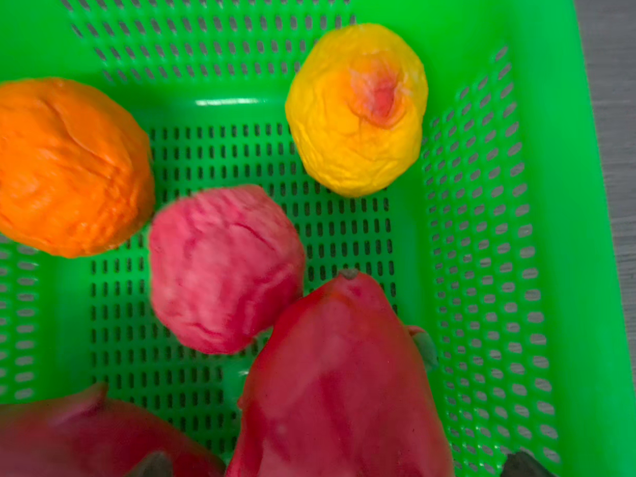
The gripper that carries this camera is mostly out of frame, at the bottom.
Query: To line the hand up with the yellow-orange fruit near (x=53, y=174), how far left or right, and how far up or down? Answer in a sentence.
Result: In the plane perpendicular to the gripper's axis, the tool must move to align with the yellow-orange fruit near (x=53, y=174) by 11.4cm left and 5.8cm up.
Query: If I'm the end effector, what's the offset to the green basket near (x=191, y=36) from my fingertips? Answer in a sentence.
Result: For the tool tip to get to the green basket, move it 7.7cm left, 10.6cm up and 13.5cm forward.
